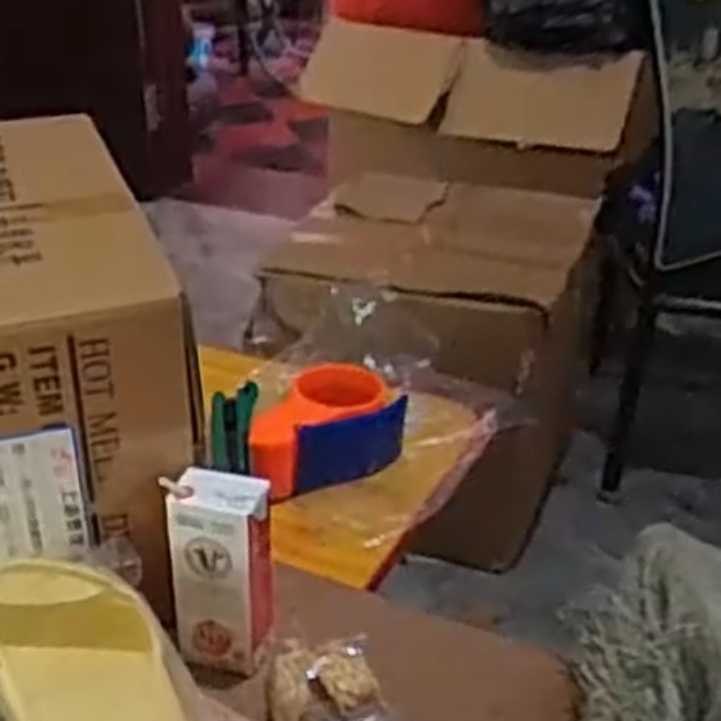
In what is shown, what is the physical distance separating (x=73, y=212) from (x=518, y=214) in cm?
107.0

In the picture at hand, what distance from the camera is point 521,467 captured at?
63.14 inches

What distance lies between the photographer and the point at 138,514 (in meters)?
0.675

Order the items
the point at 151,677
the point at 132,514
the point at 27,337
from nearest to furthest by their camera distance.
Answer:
the point at 151,677
the point at 27,337
the point at 132,514

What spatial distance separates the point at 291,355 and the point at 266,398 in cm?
9.1

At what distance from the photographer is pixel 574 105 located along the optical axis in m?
1.918

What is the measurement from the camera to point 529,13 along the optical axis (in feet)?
6.431

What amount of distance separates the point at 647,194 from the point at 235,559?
3.744ft

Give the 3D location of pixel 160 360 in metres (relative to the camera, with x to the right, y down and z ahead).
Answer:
(-0.116, 0.001, 0.637)

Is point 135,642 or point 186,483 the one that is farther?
point 186,483

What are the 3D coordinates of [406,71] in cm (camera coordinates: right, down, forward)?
(7.1, -48.9, 205.4)

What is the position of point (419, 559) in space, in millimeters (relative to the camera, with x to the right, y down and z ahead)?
(90, 313, 1736)

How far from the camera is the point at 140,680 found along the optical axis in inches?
21.46

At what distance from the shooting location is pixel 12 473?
0.636 metres

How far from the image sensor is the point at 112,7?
2565mm

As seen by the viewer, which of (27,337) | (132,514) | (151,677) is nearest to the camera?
(151,677)

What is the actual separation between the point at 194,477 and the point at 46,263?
0.153m

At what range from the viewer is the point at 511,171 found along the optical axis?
1.977 metres

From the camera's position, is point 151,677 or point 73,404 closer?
point 151,677

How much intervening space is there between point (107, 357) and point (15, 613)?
0.156m

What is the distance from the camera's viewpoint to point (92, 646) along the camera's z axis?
54.7 cm

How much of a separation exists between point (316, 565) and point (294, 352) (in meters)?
0.280
